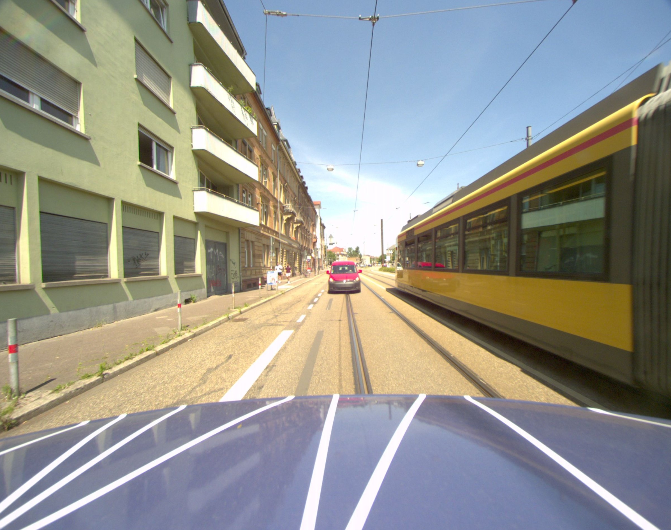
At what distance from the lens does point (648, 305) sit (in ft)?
7.20

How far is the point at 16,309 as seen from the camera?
510 centimetres

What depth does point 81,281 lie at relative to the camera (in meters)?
6.56

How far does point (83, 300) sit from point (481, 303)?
363 inches

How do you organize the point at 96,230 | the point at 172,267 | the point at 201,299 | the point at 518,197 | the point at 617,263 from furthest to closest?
the point at 201,299 → the point at 172,267 → the point at 96,230 → the point at 518,197 → the point at 617,263

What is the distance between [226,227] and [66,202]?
8.20 metres

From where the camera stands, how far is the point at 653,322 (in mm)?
2156

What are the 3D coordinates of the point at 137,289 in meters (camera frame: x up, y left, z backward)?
(-0.77, 6.24, -8.07)

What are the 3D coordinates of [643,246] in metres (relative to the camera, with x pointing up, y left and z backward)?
(0.18, -3.02, -2.49)

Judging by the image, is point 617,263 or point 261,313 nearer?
point 617,263

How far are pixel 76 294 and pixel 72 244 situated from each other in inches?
48.9

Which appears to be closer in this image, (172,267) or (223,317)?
(223,317)

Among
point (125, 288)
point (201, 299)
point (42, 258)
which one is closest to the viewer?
point (42, 258)

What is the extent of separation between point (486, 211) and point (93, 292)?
9441 mm

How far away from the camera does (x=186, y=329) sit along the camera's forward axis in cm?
691

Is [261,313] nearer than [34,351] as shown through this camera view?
No

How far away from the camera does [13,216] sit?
17.1 ft

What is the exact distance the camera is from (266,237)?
21.7 metres

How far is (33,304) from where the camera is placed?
5372 millimetres

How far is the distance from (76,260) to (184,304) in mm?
4497

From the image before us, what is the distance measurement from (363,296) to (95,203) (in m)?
10.5

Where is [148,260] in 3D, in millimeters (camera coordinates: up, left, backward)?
(158, 6460, -8871)

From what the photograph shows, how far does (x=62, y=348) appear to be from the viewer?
546 centimetres
